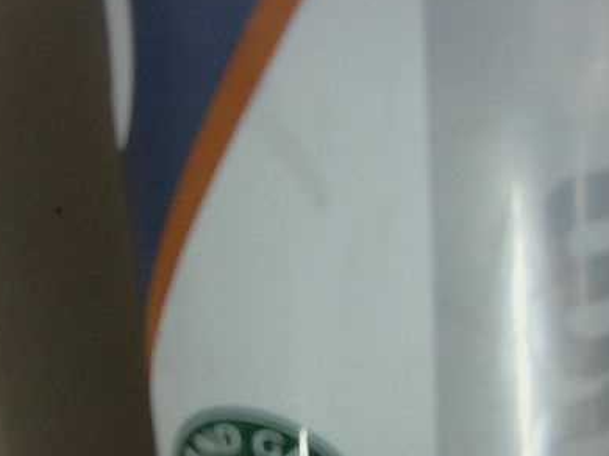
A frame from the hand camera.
1. Tell me the distance from the viewpoint to the spot at pixel column 66, row 110. Answer in centimetres.
14.0
2. Quick one: depth of the spot at pixel column 202, row 350? Answer in centimetres.
7.9
3. Is the spot at pixel column 472, row 399 less than 10 centimetres from the camera? Answer yes or no.
Yes
4. What distance is the spot at pixel column 289, row 227 from the camera at? Answer in centimetres.
7.2
